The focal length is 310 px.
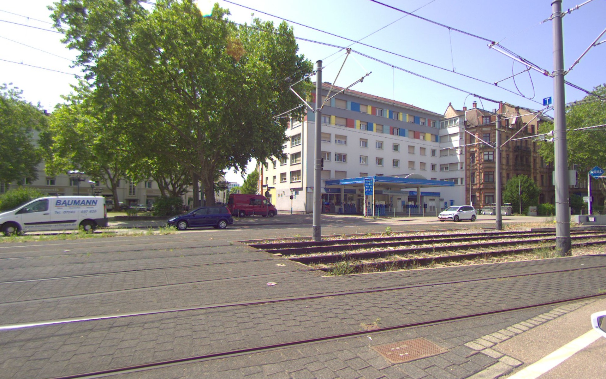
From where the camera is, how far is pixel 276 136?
95.0 feet

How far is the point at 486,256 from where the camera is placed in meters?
9.26

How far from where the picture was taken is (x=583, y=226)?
24.2 meters

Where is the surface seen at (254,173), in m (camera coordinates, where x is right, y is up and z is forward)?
(-11.11, 3.79, 68.59)

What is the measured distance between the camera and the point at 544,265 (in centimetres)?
728

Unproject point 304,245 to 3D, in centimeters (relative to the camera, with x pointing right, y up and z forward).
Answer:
(-4, -189, 1140)

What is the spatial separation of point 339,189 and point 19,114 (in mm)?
48336

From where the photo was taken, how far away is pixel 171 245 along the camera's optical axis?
9.64m

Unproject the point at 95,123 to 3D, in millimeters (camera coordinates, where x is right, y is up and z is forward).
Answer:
(-16618, 5199, 24571)

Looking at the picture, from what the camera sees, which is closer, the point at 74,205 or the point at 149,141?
the point at 74,205

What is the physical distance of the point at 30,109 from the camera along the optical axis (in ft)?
145

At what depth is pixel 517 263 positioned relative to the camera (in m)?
7.30

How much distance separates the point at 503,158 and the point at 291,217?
4900 cm

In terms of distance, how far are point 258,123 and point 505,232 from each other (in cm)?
1832

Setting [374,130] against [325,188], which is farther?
[374,130]

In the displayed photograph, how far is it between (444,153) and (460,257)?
58706 millimetres

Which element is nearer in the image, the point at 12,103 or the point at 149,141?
the point at 149,141

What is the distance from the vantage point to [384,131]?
5549cm

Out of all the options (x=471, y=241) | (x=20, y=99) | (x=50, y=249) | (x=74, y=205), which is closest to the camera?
(x=50, y=249)

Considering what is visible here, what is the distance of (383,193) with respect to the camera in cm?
5508

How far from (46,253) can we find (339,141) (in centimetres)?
4496

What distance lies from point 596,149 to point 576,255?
2089 inches

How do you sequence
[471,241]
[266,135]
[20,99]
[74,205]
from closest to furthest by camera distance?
1. [471,241]
2. [74,205]
3. [266,135]
4. [20,99]
